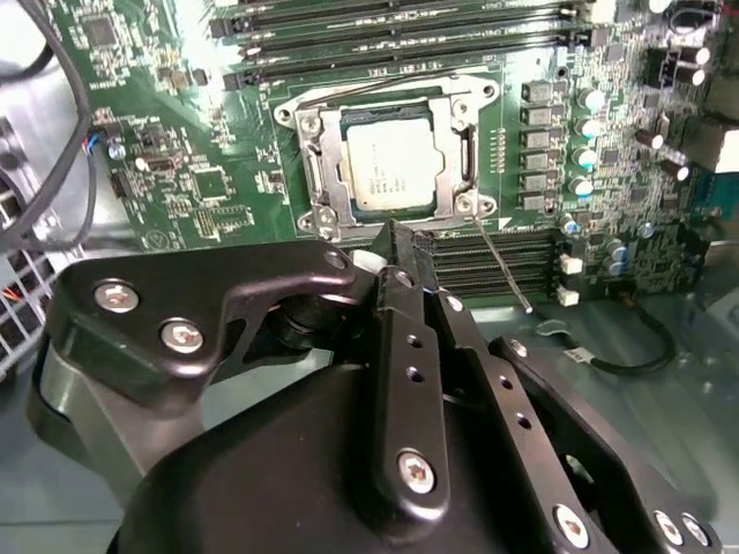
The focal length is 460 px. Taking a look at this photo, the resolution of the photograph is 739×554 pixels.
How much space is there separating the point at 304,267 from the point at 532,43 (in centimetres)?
15.7

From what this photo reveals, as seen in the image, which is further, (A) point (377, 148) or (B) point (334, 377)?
(A) point (377, 148)

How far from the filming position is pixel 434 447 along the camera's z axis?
0.069 meters

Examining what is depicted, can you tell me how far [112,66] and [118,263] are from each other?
0.579 ft

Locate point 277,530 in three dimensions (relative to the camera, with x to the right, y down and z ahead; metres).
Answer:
(-0.011, 0.031, 0.055)

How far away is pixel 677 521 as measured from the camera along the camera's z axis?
0.081m

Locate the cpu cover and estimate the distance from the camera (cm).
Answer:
(467, 150), 21.6 cm

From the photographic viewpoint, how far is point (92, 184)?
20.7 centimetres

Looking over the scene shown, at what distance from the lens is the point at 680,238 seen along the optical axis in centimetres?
23.5

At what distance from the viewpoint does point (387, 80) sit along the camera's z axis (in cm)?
20.3

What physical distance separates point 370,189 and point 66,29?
152 mm

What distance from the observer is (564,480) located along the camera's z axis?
0.247ft

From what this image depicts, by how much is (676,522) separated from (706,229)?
0.192m

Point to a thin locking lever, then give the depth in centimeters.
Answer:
(505, 268), 24.3 centimeters

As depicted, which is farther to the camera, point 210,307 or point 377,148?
point 377,148

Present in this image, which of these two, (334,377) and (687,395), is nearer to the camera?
(334,377)

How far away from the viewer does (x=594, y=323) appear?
24.6 centimetres

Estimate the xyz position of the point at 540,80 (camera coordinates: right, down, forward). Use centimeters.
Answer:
(7.7, -8.6, 20.1)

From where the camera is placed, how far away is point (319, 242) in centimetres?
11.6
